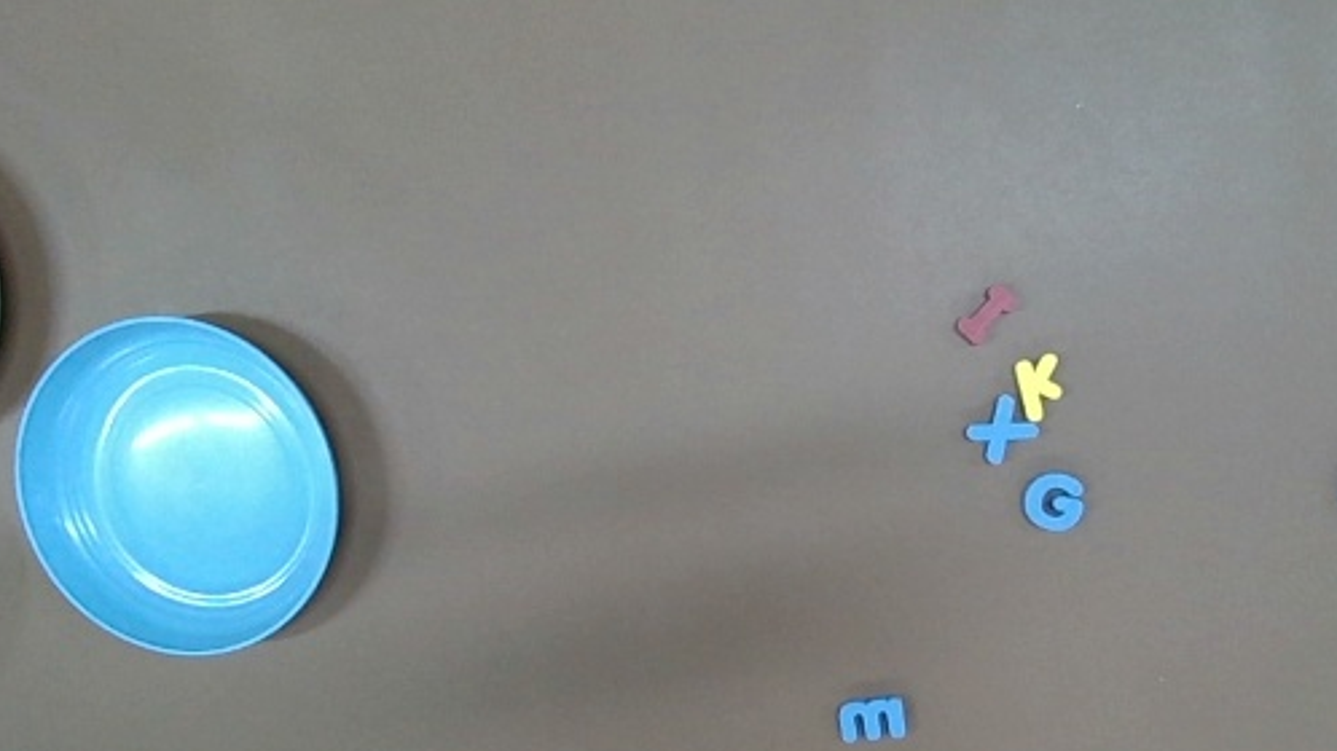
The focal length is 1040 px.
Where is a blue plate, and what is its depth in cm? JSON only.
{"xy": [173, 462], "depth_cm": 61.5}
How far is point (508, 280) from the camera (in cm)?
58.2
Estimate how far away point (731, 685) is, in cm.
60.3
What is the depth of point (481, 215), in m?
0.58
